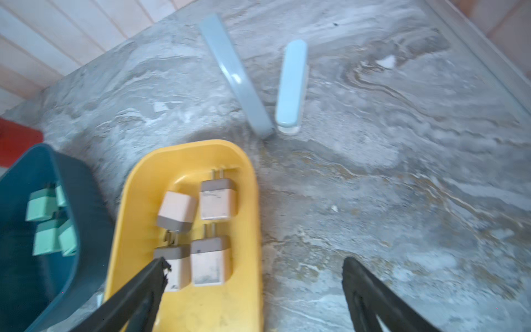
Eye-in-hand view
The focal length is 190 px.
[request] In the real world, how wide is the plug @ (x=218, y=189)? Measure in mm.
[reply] About 45 mm.
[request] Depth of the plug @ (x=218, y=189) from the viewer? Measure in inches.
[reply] It's roughly 9.1 in from the lens.
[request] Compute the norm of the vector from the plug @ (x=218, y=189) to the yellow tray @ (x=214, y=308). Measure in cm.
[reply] approx 13.1 cm
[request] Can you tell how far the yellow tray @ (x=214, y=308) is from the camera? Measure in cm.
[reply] It's 22.1 cm away.
